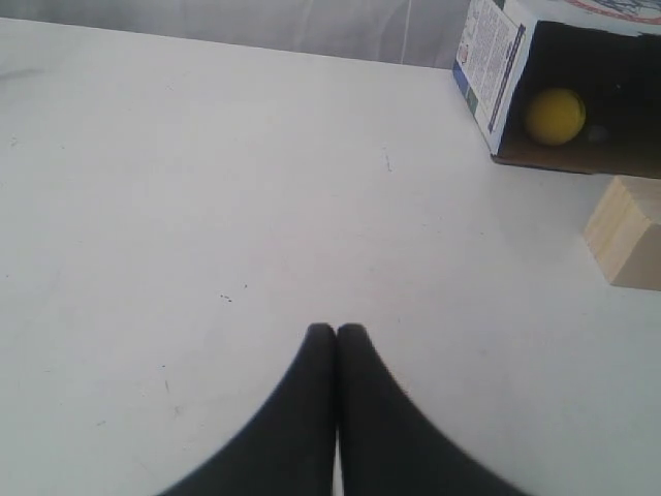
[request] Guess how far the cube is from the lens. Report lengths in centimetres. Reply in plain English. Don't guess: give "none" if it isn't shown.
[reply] Looks like 36.5 centimetres.
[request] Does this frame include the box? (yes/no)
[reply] Yes.
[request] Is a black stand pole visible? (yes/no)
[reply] No.
